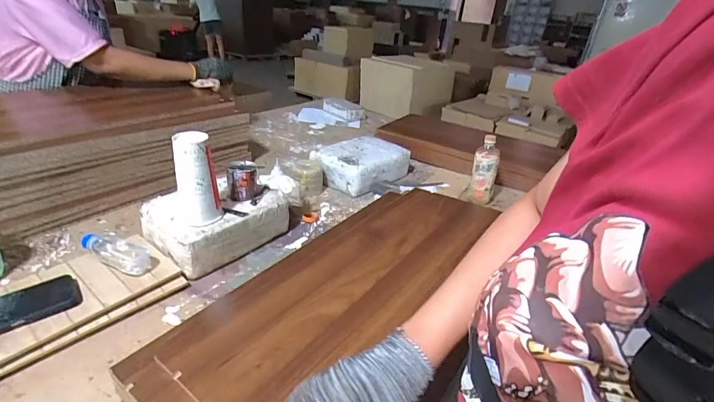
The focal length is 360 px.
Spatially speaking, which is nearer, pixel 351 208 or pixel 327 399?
pixel 327 399

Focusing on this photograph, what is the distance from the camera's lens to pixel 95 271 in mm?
670

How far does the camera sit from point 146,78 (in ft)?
3.893

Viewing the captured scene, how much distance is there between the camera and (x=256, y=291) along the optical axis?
1.956 ft

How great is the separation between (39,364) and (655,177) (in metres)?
0.767

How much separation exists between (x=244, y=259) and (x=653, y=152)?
29.30 inches

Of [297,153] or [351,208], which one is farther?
[297,153]

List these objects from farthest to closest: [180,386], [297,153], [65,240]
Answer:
[297,153] → [65,240] → [180,386]

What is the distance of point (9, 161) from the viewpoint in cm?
73.4

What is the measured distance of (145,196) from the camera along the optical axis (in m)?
0.982

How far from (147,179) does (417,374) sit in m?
0.915

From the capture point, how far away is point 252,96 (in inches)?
95.16

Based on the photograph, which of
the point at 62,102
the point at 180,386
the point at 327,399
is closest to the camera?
the point at 327,399

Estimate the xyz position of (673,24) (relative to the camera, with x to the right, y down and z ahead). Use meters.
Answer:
(0.180, -0.101, 0.203)

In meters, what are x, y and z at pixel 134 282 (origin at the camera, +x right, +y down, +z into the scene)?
(-0.408, 0.150, 0.656)

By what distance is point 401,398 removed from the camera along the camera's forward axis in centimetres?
32.8

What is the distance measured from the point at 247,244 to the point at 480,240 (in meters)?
0.542

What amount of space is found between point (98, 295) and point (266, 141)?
937 mm

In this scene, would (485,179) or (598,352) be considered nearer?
(598,352)

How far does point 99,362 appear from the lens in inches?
21.54

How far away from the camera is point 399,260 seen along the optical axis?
67.2 cm

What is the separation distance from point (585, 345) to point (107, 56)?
4.451ft

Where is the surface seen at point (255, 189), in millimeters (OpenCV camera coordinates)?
(-236, -28, 832)
